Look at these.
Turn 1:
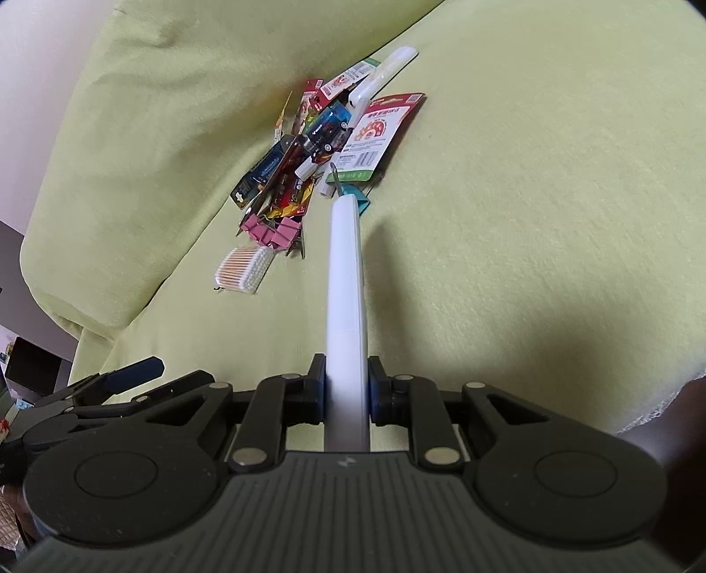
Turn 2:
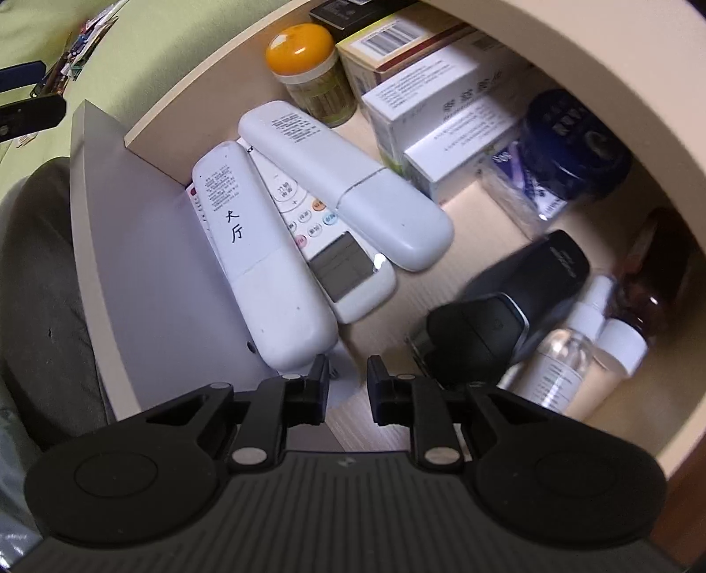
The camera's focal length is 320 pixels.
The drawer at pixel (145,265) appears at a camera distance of 141 millimetres.
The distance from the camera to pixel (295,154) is 200 millimetres.
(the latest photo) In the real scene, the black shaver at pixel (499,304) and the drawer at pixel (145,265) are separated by 172 millimetres, point to point.
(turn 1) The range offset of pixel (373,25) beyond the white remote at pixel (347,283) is 271 millimetres.
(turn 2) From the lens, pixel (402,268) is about 188 millimetres away.
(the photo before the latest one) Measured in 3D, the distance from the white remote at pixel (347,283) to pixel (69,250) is 799 millimetres.
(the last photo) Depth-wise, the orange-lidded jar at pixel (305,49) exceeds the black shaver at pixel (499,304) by 29 millimetres.
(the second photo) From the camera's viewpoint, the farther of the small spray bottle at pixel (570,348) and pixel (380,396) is the small spray bottle at pixel (570,348).
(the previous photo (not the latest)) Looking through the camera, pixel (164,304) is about 575 millimetres away.
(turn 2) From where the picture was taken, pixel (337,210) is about 196 millimetres away.
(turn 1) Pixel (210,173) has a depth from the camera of 555 millimetres.
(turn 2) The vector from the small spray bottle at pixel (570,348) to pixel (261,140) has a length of 230 millimetres.
